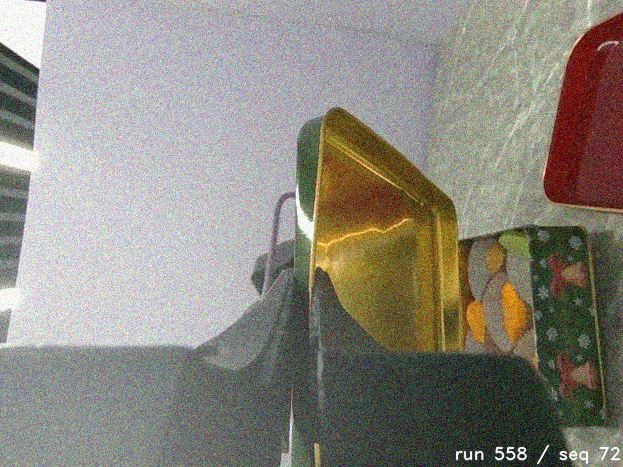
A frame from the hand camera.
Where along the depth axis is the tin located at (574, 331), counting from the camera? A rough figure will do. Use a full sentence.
From the lens, the tin located at (574, 331) is about 0.32 metres away.

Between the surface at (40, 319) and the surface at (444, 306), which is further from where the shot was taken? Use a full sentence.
When the surface at (444, 306) and the surface at (40, 319) are compared by camera distance, the farther is the surface at (40, 319).

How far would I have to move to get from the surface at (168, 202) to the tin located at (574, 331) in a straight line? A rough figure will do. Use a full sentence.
In the real scene, the surface at (168, 202) and the tin located at (574, 331) are separated by 0.77 metres, point to point.

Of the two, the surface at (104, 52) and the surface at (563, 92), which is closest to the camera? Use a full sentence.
Of the surface at (104, 52) and the surface at (563, 92), nearest the camera position is the surface at (563, 92).

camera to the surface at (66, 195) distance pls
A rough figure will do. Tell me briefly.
The surface at (66, 195) is at a depth of 0.82 metres.

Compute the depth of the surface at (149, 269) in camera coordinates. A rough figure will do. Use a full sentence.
Measured from the camera, the surface at (149, 269) is 0.84 metres away.

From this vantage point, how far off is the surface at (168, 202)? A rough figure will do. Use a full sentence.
The surface at (168, 202) lies at roughly 0.84 metres from the camera.

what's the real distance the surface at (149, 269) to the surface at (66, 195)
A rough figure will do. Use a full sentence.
distance from the surface at (149, 269) to the surface at (66, 195) is roughly 0.24 metres

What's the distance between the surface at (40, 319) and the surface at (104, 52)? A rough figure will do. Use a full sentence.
Going straight from the surface at (40, 319) to the surface at (104, 52) covers 0.60 metres.

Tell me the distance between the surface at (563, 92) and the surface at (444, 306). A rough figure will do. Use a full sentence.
As the crow flies, the surface at (563, 92) to the surface at (444, 306) is 0.28 metres.

